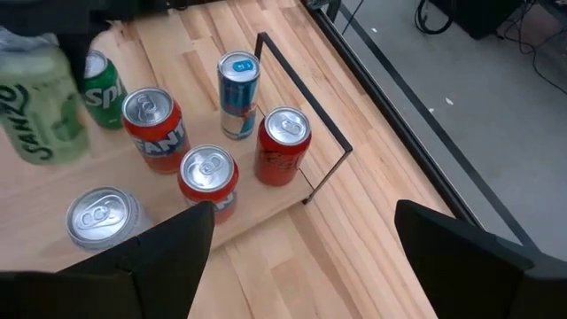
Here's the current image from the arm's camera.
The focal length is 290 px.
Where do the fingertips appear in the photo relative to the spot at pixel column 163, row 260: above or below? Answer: In the photo, the fingertips are above the spot at pixel column 163, row 260.
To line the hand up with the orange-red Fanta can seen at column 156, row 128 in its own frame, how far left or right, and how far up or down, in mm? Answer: To line the gripper up with the orange-red Fanta can seen at column 156, row 128 in its own frame, it should move 150mm to the left and 23mm down.
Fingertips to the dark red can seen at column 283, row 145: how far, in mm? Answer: Right now, the dark red can seen at column 283, row 145 is 224mm from the gripper tips.
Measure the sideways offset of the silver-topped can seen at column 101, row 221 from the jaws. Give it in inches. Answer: The TCP must translate sideways to align with the silver-topped can seen at column 101, row 221, by 7in to the left.
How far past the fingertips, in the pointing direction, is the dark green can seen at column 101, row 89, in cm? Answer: Only counting the approach direction, the dark green can seen at column 101, row 89 is forward of the fingertip plane by 31cm.
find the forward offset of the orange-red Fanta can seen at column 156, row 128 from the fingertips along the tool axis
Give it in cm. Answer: Moving straight along its axis, the tool tip reaches the level of the orange-red Fanta can seen at column 156, row 128 after 21cm.
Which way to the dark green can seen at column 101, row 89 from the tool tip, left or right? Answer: In the photo, the dark green can seen at column 101, row 89 is found to the left of the gripper.
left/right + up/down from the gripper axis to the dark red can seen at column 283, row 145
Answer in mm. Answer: To center the dark red can seen at column 283, row 145 on the tool axis, the gripper moves 9mm to the left and 44mm down.
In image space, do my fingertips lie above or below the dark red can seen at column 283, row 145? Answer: In the photo, the fingertips are below the dark red can seen at column 283, row 145.
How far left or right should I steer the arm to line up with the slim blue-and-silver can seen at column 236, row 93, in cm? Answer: The arm's lateral step to align the jaws with the slim blue-and-silver can seen at column 236, row 93 is 7cm to the left.
